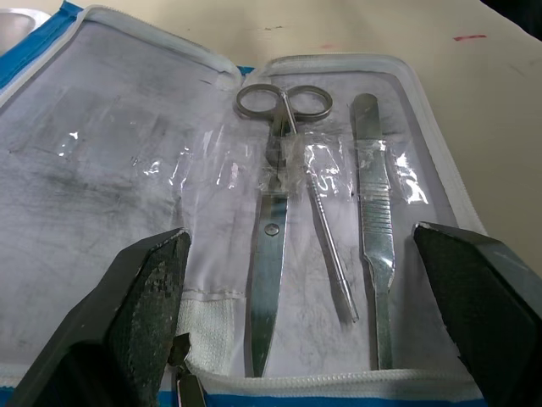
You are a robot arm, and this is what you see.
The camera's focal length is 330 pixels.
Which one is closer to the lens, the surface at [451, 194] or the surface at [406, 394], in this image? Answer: the surface at [406, 394]
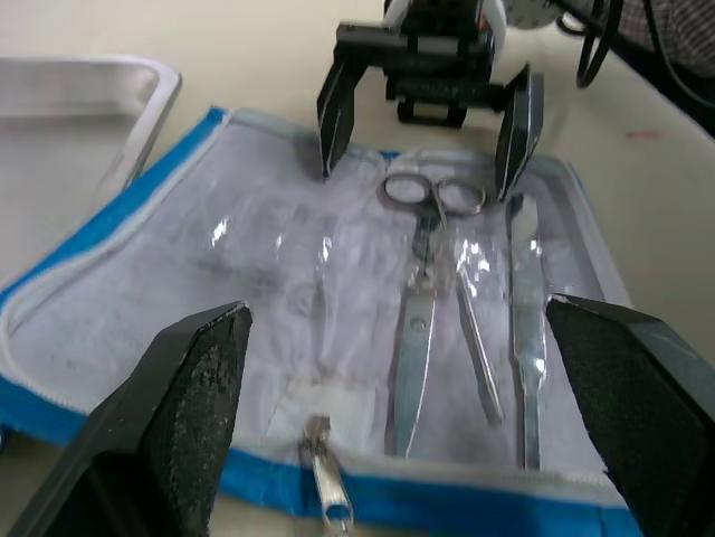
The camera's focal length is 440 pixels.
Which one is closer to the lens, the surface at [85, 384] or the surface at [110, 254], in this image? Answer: the surface at [85, 384]
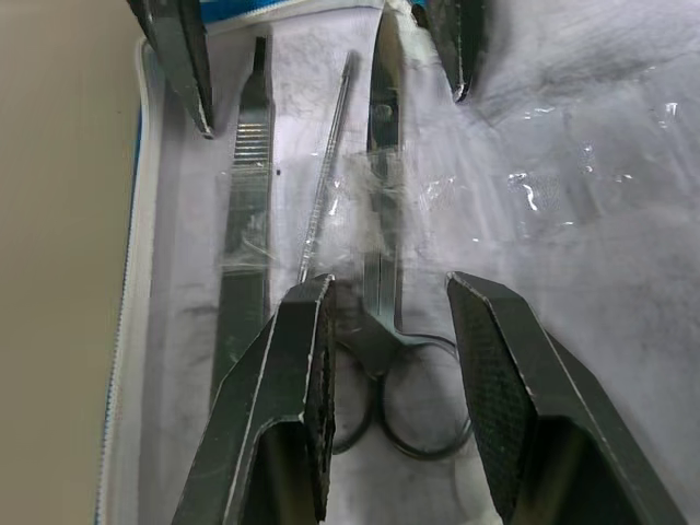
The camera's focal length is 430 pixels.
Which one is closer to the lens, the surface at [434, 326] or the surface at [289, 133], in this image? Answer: the surface at [434, 326]
